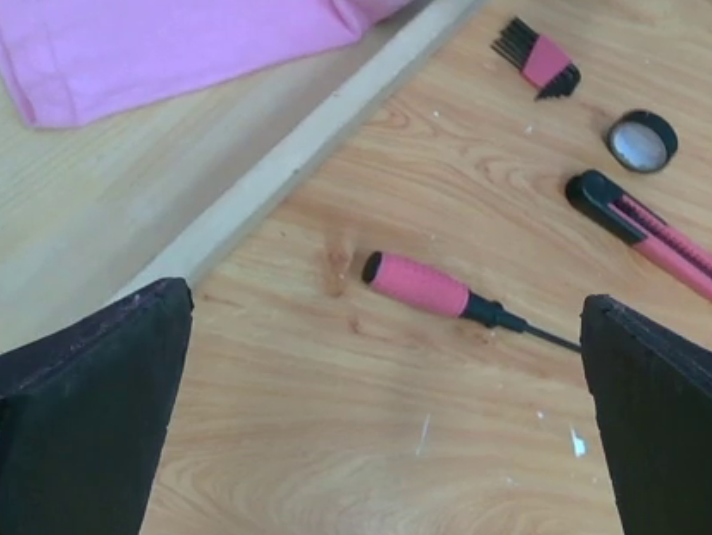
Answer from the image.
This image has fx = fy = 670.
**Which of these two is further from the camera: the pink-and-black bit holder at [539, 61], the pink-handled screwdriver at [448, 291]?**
The pink-and-black bit holder

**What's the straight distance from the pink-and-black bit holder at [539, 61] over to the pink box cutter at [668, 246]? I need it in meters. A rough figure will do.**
0.14 meters

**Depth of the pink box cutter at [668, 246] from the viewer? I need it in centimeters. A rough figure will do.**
41 centimeters

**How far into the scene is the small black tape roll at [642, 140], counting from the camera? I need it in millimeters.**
414 millimeters

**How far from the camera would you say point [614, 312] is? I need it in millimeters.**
127 millimeters

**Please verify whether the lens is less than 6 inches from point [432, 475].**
No

